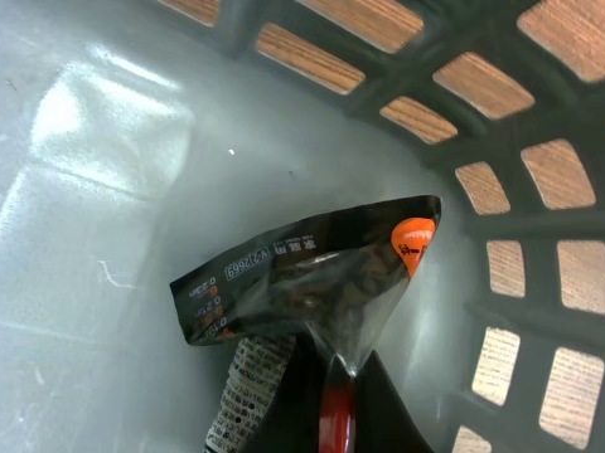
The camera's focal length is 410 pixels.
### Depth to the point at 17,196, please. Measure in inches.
I'd estimate 4.1 inches.

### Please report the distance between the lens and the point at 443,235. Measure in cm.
I'd estimate 12.9 centimetres.

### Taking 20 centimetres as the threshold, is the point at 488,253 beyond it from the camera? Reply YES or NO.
NO

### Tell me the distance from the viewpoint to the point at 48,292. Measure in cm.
Approximately 10.8 centimetres.

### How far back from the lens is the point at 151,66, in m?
0.112 metres, roughly.

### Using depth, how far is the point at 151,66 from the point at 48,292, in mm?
Around 64 millimetres.

